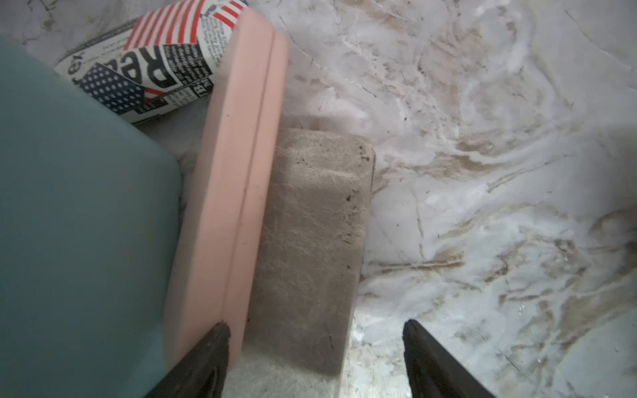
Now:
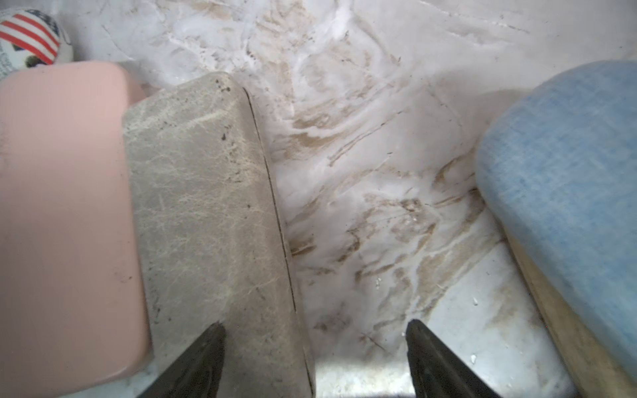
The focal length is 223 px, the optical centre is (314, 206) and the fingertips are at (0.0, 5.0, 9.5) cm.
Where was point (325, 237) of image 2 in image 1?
[475, 257]
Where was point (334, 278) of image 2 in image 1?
[479, 295]
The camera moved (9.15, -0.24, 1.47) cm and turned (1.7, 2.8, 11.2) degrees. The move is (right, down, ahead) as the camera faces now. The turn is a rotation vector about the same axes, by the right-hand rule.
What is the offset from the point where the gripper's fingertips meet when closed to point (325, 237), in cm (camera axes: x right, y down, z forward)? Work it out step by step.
Same point in image 1: (475, 257)
Lens distortion: small
With the camera's turn undone = (475, 257) rotated by (-1.7, -2.8, -11.2) degrees = (467, 232)
Parallax in x = 467 - 325 = 142 px
Pixels from centre = 467 - 314 = 153 px
Depth = (focal length × move right - pixels from centre × move ahead) / parallax = (223 × 9.15 - 153 × 1.47) / 142 = (2040.45 - 224.91) / 142 = 1815.54 / 142 = 12.8 cm
Right of the camera = (x - centre x) × depth / focal length = (325 - 314) × 12.8 / 223 = 0.6 cm
Down from the camera = (y - centre y) × depth / focal length = (237 - 206) × 12.8 / 223 = 1.8 cm
From the fingertips = (right, down, depth) - fingertips = (0.6, 1.8, 12.8) - (0.0, 5.0, 9.5) = (0.6, -3.2, 3.3) cm
Between the fingers? no
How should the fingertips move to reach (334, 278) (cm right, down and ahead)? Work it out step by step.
Same point in image 1: (479, 295)
Lens distortion: small
With the camera's turn undone = (479, 295) rotated by (-1.7, -2.8, -11.2) degrees = (478, 267)
Parallax in x = 478 - 334 = 144 px
Pixels from centre = 478 - 314 = 164 px
Depth = (focal length × move right - pixels from centre × move ahead) / parallax = (223 × 9.15 - 164 × 1.47) / 144 = (2040.45 - 241.08) / 144 = 1799.37 / 144 = 12.5 cm
Right of the camera ≈ 1.1 cm
Down from the camera ≈ 3.7 cm
From the fingertips = (right, down, depth) - fingertips = (1.1, 3.7, 12.5) - (0.0, 5.0, 9.5) = (1.1, -1.3, 3.0) cm
Between the fingers? no
